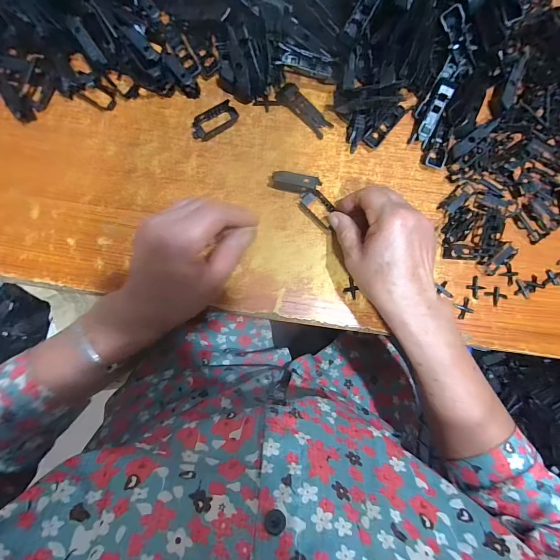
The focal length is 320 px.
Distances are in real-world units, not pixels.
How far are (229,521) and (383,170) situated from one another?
0.335m

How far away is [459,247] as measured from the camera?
33.6 centimetres

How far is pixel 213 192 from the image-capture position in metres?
0.331

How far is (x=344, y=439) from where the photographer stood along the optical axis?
24.5 centimetres

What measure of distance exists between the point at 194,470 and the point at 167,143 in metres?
0.301

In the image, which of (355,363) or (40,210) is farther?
(355,363)

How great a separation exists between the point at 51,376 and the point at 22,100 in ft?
0.903

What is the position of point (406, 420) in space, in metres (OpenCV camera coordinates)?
(0.161, 0.178, 0.405)

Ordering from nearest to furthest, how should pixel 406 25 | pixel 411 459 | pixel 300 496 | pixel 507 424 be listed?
pixel 300 496 < pixel 411 459 < pixel 507 424 < pixel 406 25

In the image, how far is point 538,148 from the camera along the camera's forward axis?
34.6 cm

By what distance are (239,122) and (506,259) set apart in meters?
0.316

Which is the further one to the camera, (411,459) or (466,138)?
(466,138)

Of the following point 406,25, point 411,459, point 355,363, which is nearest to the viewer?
point 411,459

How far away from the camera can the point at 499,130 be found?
345mm

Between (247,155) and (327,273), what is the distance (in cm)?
15.1

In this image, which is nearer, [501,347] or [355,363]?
[501,347]

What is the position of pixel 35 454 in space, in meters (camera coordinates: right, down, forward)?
(-0.193, 0.137, 0.251)

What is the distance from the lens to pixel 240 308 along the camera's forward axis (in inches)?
12.68

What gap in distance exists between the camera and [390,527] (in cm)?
18.9

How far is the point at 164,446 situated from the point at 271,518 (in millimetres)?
88

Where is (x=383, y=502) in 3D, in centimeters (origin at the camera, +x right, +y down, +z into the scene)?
(6.6, 14.2, 20.3)

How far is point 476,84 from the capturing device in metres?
0.336

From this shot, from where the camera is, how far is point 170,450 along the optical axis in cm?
21.9
